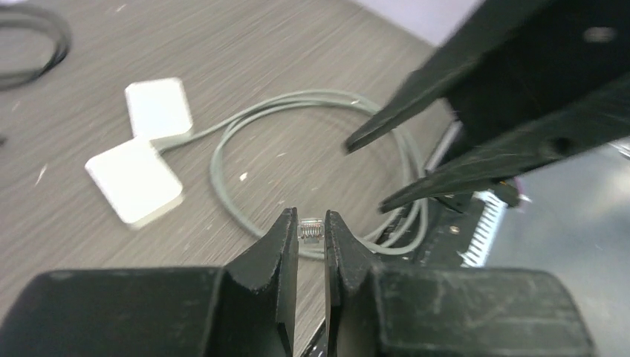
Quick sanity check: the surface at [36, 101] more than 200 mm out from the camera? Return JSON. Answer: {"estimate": true}
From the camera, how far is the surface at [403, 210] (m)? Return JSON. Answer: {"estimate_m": 0.445}
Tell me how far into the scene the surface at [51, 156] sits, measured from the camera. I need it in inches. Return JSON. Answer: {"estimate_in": 15.8}
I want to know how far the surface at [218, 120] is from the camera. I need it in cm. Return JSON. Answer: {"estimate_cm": 47.8}
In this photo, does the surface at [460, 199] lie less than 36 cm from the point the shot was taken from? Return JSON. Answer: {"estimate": false}
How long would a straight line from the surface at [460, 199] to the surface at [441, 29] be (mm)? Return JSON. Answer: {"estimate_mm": 412}
